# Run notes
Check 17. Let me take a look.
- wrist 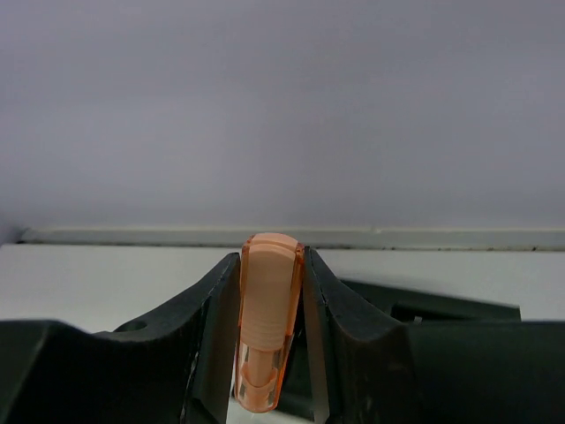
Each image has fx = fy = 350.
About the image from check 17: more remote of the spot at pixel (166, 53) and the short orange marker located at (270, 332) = spot at pixel (166, 53)
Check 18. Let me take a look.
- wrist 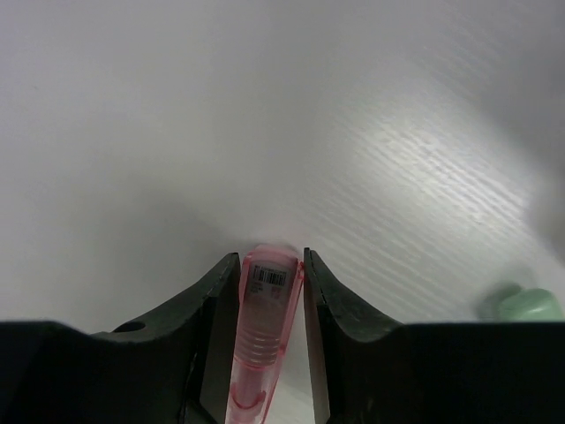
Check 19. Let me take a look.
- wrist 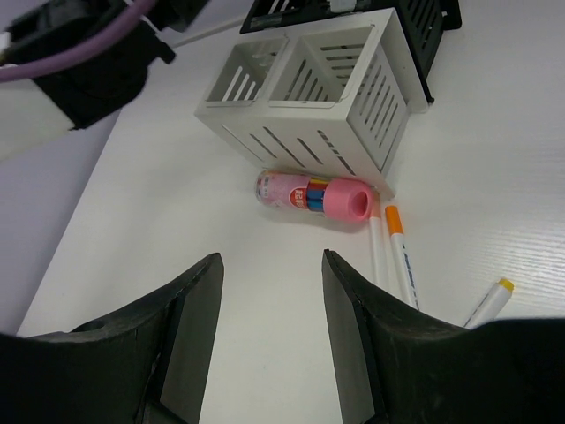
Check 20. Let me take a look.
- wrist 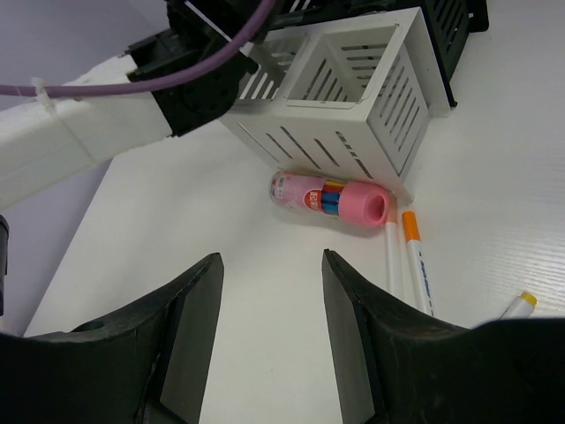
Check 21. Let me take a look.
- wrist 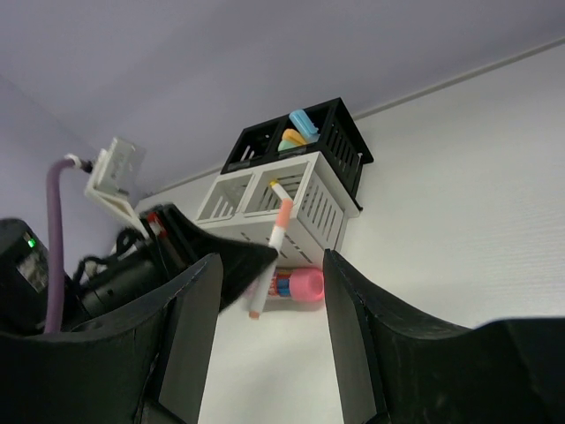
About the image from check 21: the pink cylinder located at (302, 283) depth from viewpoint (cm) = 43.7
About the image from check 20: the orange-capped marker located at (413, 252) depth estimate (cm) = 31.0
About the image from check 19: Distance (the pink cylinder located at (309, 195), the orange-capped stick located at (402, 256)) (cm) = 10.8
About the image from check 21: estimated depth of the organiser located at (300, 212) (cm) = 39.0
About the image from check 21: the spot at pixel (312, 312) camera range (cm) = 45.0
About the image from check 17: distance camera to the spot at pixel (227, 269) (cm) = 11.9
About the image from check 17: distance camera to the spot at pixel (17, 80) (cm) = 38.0
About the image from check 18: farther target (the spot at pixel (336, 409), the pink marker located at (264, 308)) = pink marker located at (264, 308)
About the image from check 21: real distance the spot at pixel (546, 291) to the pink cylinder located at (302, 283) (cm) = 25.0
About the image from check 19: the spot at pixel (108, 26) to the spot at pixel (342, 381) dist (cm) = 21.8
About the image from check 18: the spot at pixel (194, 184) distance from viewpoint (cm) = 15.9
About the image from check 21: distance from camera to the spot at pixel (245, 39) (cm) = 63.8
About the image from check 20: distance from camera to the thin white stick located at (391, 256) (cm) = 32.2
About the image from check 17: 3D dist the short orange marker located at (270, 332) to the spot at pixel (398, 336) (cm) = 12.0
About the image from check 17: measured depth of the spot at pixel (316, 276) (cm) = 11.1
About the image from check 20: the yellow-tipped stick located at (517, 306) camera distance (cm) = 25.1
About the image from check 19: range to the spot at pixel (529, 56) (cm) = 32.9
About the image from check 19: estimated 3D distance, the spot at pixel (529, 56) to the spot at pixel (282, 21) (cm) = 23.9
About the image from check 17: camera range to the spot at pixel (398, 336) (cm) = 3.3
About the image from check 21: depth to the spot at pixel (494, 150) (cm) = 45.3
